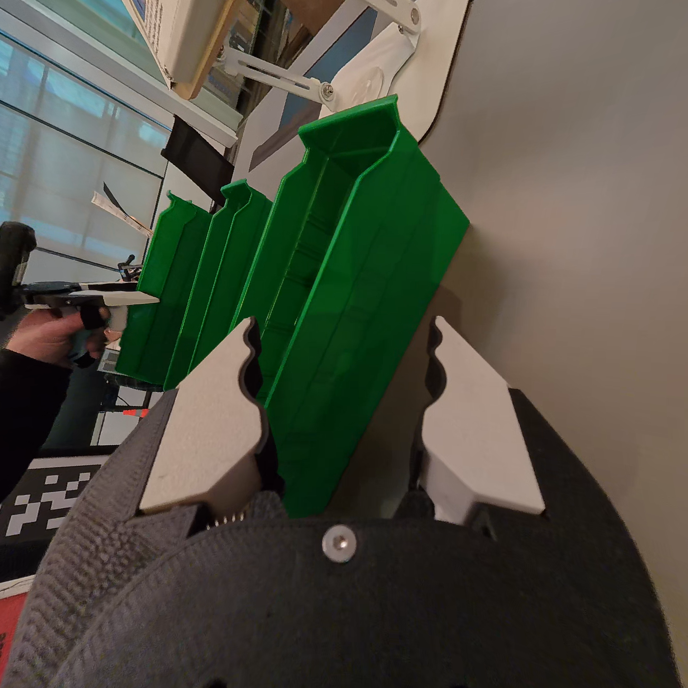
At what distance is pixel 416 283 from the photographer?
191 mm

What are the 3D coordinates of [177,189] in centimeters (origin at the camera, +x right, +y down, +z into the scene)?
(-259.2, -240.3, 448.5)

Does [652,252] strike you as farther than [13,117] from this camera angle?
No

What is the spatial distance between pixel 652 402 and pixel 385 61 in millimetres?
382

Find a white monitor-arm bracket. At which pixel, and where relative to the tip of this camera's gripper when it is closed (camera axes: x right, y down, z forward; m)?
(282,82), offset (-0.071, -0.288, 0.181)

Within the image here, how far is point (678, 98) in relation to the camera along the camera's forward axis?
13.3 centimetres

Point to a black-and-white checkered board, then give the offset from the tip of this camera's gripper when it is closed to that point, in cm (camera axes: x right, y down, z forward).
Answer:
[55,495], offset (-63.9, 35.0, 48.7)

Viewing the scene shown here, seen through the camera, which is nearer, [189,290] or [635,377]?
[635,377]

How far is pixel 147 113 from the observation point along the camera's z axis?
413.9 centimetres

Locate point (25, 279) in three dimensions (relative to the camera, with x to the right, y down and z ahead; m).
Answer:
(-4.096, -0.827, 3.713)

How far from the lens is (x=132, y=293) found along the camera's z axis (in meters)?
0.413

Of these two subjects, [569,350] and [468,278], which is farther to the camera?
[468,278]

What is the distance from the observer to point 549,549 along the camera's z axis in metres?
0.053

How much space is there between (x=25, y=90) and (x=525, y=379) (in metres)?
5.989

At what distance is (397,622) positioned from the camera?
0.135ft

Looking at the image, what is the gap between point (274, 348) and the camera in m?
0.242

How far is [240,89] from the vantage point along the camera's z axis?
4.354 metres

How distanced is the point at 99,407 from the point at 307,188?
410.1 centimetres

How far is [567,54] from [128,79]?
18.948ft
